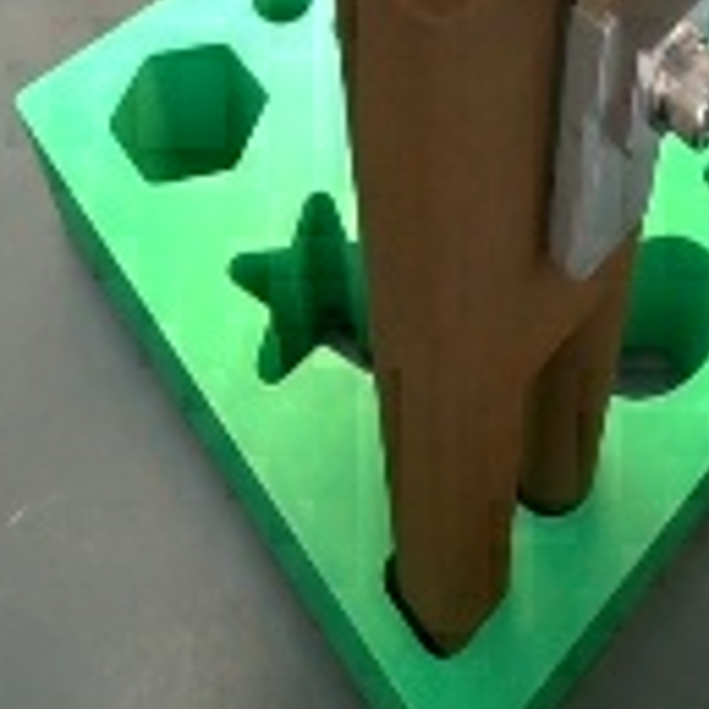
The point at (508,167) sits 0.135 m from the camera.
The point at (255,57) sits 0.313 m from the camera.
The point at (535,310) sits 0.162 m from the camera.
